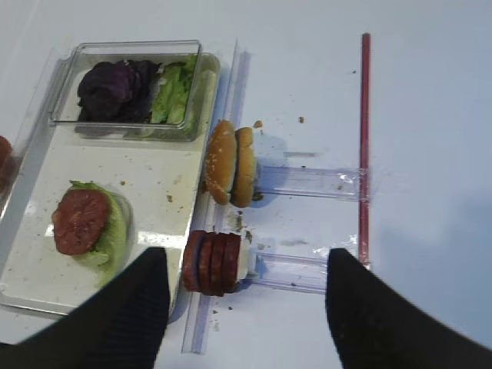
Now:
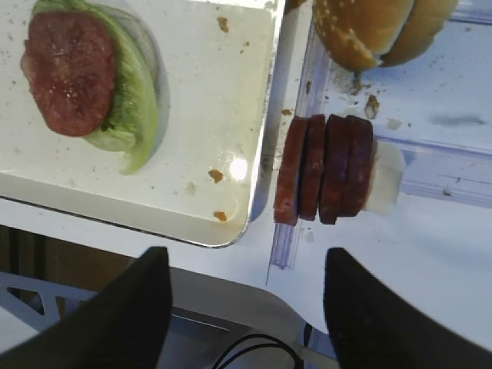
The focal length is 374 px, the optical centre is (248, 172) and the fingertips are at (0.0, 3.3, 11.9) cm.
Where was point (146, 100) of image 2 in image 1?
[120, 235]
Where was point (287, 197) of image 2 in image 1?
[189, 262]
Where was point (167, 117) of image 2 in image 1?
[131, 249]
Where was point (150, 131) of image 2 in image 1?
[118, 255]
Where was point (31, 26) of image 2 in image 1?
[64, 196]
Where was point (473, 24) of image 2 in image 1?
[292, 195]
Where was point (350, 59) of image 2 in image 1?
[219, 196]
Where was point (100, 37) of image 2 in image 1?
[101, 201]
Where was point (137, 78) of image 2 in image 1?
[117, 223]
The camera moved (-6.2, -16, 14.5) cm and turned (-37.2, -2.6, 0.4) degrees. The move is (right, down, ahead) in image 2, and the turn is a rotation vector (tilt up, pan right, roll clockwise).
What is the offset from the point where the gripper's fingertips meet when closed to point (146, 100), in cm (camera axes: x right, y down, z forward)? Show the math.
In image 1: (120, 235)
Lens distortion: small
Corrected for the turn = (120, 235) rotated by (37.2, 2.6, -0.4) degrees = (126, -22)
Disparity in y = -22 − 100 = -122 px
Pixels from centre = -22 − 172 = -194 px
Depth = (focal length × move down − pixels from centre × move ahead) / disparity = (374 × (-16) − (-194) × 14.5) / (-122) = (-5984 − (-2813)) / (-122) = -3171 / (-122) = 26.0 cm
Right of the camera = (x − centre x) × depth / focal length = (146 − 248) × 26.0 / 374 = -7.1 cm
Down from the camera = (y − centre y) × depth / focal length = (100 − 172) × 26.0 / 374 = -5.0 cm
Offset = (right, down, depth) − fingertips = (-7.1, -5.0, 26.0) − (0.0, 3.3, 11.9) = (-7.1, -8.3, 14.1) cm
Would closing now pinch that exact spot? no
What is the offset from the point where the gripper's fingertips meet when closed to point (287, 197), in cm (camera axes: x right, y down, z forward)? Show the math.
In image 1: (189, 262)
Lens distortion: small
Corrected for the turn = (189, 262) rotated by (37.2, 2.6, -0.4) degrees = (204, 9)
Disparity in y = 9 − 197 = -188 px
Pixels from centre = 9 − 172 = -163 px
Depth = (focal length × move down − pixels from centre × move ahead) / disparity = (374 × (-16) − (-163) × 14.5) / (-188) = (-5984 − (-2363.5)) / (-188) = -3620.5 / (-188) = 19.3 cm
Right of the camera = (x − centre x) × depth / focal length = (287 − 248) × 19.3 / 374 = 2.0 cm
Down from the camera = (y − centre y) × depth / focal length = (197 − 172) × 19.3 / 374 = 1.3 cm
Offset = (right, down, depth) − fingertips = (2.0, 1.3, 19.3) − (0.0, 3.3, 11.9) = (2.0, -2.0, 7.4) cm
Would closing now pinch that exact spot? no
